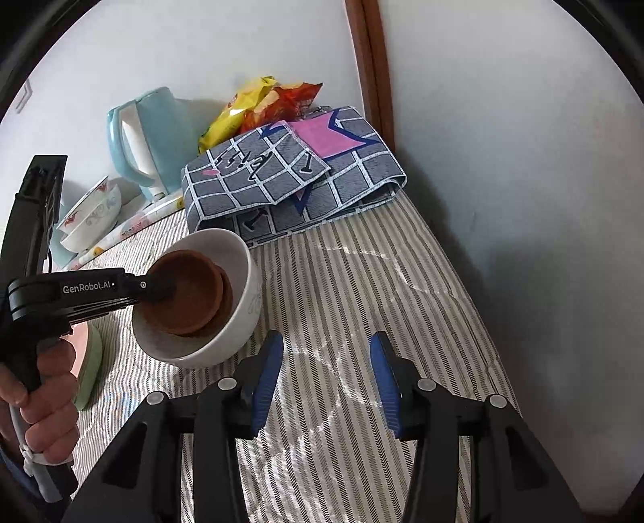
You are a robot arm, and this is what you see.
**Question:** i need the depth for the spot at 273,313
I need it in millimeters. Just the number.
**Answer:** 210

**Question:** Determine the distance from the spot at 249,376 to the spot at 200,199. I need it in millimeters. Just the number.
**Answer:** 219

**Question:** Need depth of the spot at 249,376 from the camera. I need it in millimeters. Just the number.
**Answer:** 81

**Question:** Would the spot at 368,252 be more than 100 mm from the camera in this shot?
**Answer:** yes

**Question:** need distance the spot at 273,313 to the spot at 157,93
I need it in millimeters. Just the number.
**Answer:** 401

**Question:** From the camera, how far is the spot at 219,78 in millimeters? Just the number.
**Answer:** 344

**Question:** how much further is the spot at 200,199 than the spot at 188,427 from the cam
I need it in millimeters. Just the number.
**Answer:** 171

